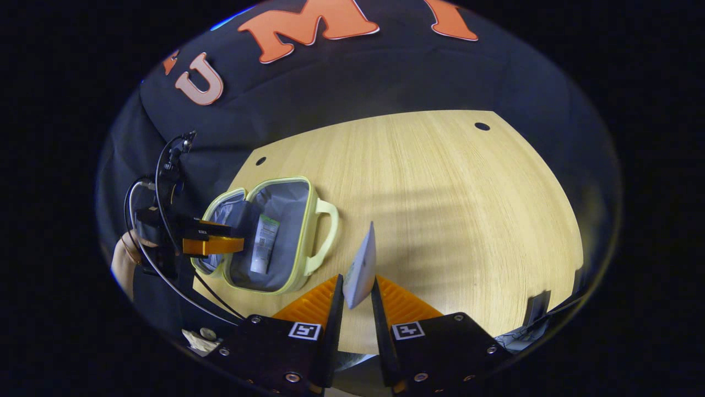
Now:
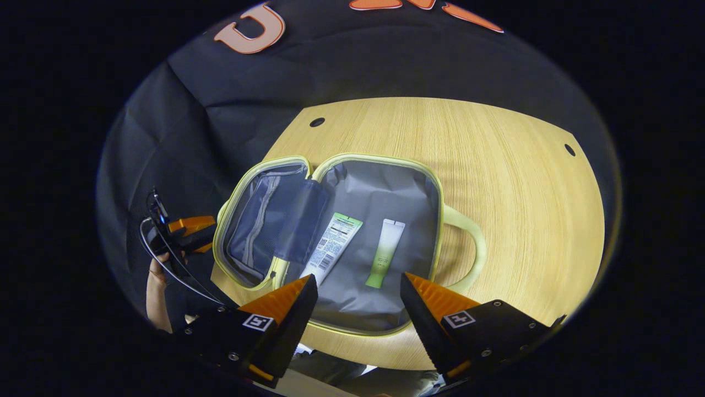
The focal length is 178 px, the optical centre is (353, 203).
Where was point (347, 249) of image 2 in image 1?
[275, 242]
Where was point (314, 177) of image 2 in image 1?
[247, 199]
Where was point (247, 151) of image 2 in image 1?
[215, 191]
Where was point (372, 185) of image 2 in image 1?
[286, 198]
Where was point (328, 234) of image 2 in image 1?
[262, 233]
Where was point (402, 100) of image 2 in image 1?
[320, 131]
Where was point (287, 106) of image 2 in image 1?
[241, 149]
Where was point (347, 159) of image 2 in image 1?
[268, 184]
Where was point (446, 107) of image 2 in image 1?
[352, 128]
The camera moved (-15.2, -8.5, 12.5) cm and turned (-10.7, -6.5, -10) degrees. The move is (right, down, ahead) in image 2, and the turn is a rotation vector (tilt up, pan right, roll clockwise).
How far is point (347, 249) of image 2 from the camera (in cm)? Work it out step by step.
Match in image 1: (275, 242)
Lens distortion: too large to triangulate
Depth by eye ≈ 29.4 cm
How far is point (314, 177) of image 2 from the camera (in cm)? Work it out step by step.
Match in image 1: (247, 199)
Lens distortion: too large to triangulate
Depth by eye ≈ 31.0 cm
